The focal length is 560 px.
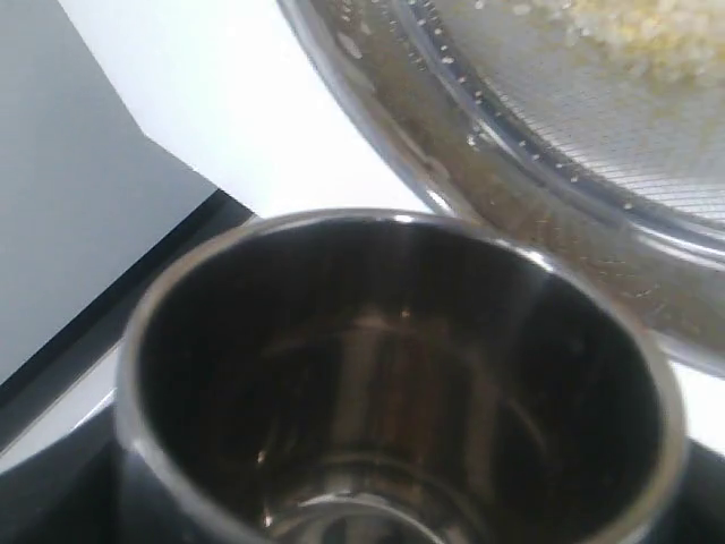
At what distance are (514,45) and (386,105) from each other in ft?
0.150

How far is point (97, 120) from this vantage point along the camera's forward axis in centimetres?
67.4

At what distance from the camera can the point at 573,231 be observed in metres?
0.189

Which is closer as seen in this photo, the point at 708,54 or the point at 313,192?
the point at 708,54

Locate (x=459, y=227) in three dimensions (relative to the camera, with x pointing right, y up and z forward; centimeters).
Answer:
(1.9, 0.4, 10.8)

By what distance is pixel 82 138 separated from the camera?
2.187 feet

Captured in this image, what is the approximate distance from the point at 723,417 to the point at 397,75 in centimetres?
22.3

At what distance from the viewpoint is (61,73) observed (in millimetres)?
619

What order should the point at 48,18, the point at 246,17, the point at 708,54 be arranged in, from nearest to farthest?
the point at 708,54
the point at 246,17
the point at 48,18

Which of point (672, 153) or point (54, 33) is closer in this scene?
point (672, 153)

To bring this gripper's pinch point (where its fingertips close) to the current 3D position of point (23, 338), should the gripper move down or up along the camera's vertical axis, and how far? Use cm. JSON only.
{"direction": "down", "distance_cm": 8.1}

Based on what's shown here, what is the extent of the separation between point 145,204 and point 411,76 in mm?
664

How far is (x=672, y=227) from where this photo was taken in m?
0.181

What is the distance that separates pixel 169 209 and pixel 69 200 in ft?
0.512

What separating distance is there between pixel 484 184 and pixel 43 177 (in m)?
0.607

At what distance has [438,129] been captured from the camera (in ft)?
0.665

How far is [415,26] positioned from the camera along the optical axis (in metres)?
0.193

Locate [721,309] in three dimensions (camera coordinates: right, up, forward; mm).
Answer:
(101, -18, 158)

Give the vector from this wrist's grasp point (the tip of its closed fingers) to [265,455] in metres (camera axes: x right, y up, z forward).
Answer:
(-0.023, -0.014, 0.004)

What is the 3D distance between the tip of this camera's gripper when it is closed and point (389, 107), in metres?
0.112

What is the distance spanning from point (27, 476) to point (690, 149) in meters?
0.178

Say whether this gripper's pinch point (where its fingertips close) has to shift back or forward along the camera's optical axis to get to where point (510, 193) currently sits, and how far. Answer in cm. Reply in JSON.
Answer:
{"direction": "forward", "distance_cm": 8.0}

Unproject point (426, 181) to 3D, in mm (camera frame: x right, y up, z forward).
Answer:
(24, 23, 200)

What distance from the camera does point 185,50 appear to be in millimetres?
393

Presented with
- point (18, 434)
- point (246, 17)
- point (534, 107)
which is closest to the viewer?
point (534, 107)

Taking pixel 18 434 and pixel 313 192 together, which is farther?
pixel 18 434

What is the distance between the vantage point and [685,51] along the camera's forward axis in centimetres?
13.7
